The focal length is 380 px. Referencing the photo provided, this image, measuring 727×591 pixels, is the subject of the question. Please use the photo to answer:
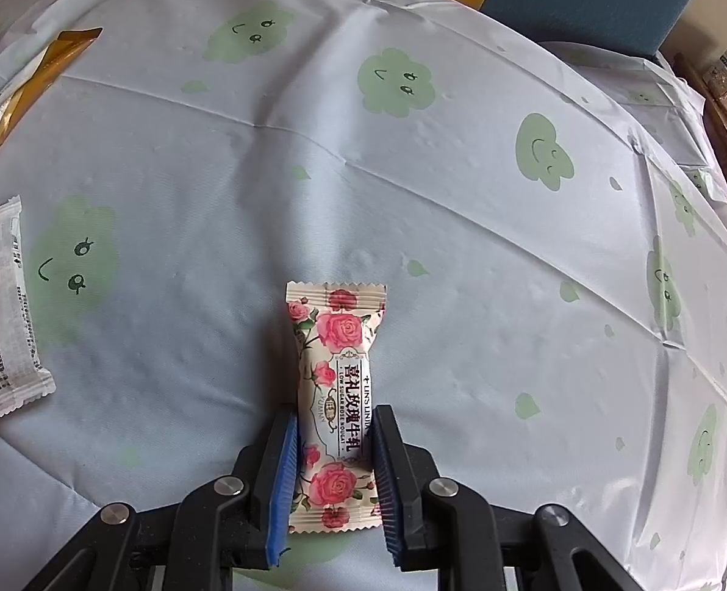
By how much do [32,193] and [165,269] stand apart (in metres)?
0.09

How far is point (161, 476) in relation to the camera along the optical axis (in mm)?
98

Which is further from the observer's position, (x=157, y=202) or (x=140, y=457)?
(x=157, y=202)

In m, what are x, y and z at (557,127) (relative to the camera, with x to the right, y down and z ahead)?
(0.134, -0.116, 0.214)

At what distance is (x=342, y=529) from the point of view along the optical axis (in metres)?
0.10

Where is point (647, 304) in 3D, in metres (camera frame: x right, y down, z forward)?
(0.178, 0.003, 0.185)

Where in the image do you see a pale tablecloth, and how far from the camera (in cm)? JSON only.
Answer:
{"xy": [232, 146], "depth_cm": 14.6}

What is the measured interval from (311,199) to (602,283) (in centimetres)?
15.9

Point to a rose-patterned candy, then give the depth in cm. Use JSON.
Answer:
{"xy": [335, 396], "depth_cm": 10.9}

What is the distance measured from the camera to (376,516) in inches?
4.07

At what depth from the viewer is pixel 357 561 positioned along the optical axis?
0.10 metres

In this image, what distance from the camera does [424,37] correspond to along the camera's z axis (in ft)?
0.69

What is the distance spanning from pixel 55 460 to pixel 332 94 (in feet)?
0.66

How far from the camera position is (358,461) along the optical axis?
105mm

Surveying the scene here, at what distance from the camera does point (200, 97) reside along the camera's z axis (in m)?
0.15

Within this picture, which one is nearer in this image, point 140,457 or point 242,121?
point 140,457

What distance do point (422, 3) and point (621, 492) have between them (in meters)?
0.35

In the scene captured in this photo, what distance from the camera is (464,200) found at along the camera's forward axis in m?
0.17

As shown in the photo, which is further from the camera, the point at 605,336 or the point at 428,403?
the point at 605,336
